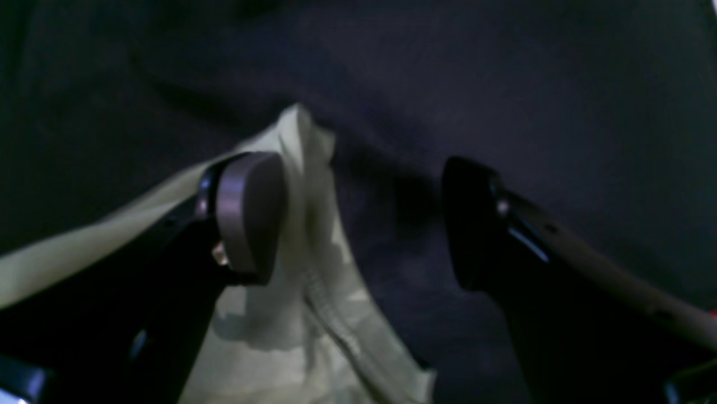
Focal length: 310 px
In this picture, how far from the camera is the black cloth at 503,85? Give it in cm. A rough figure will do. 15 centimeters.
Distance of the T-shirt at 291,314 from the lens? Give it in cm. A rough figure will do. 15 centimeters.
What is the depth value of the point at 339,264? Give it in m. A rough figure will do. 0.17 meters.
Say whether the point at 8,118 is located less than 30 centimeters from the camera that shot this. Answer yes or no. Yes.
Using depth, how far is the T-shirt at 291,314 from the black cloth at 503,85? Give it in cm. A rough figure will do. 15 centimeters.
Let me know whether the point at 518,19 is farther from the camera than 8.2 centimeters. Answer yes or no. Yes.
